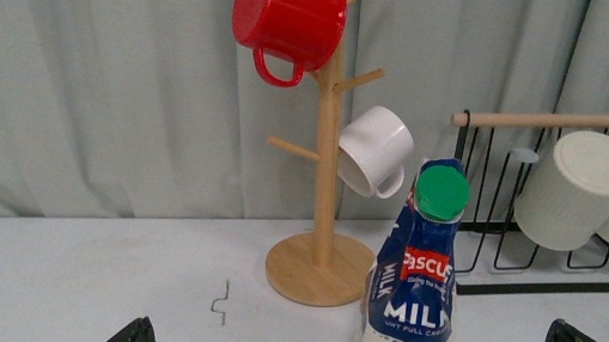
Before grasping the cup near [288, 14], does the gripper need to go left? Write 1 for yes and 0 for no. 1
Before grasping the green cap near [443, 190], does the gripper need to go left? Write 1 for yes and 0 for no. 0
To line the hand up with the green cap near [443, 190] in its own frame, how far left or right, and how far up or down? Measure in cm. Aligning the claw with the green cap near [443, 190] in gripper coordinates takes 7.3 centimeters to the right and 4.9 centimeters down.
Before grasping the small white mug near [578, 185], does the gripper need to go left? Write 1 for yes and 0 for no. 0
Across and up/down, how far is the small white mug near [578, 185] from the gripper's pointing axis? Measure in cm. Aligning the claw with the small white mug near [578, 185] in the end effector's frame takes 23.6 centimeters to the right and 11.0 centimeters down.
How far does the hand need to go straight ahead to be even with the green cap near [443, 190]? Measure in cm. Along the gripper's pointing direction, the green cap near [443, 190] lies ahead of the fingertips by 16.3 centimeters.
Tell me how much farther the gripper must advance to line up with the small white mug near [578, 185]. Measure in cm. Measured along the approach axis, the fingertips are short of the small white mug near [578, 185] by 29.6 centimeters.
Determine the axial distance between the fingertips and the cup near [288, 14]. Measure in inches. To be level with the cup near [288, 14], the gripper must still advance 12.0 inches.
